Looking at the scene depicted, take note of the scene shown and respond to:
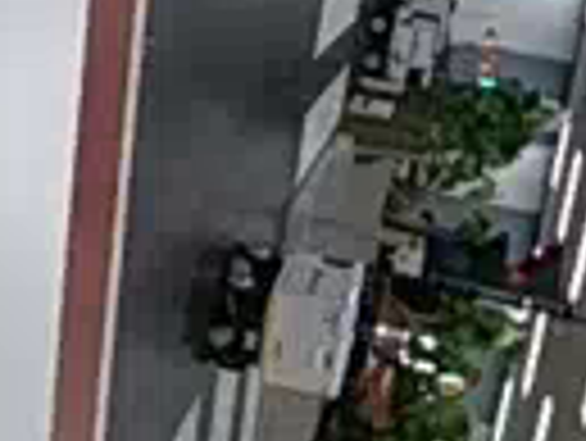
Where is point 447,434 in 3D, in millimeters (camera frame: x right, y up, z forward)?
(1666, -2317, 11415)

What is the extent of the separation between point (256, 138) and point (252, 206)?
474 millimetres

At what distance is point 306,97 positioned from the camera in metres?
6.66

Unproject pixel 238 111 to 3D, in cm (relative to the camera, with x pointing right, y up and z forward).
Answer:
(-27.8, 54.5, 483.5)

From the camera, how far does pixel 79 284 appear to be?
3168mm

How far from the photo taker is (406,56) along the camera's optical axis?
31.159 ft

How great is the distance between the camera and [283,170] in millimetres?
6439

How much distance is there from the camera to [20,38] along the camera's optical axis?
0.48 metres

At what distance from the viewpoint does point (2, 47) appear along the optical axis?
0.46 meters

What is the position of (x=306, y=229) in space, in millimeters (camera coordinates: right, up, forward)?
(80, -48, 7287)

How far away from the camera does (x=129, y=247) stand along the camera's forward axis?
3572mm

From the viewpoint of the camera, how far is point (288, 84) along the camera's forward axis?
5.94 m

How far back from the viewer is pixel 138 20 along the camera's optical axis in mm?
3110
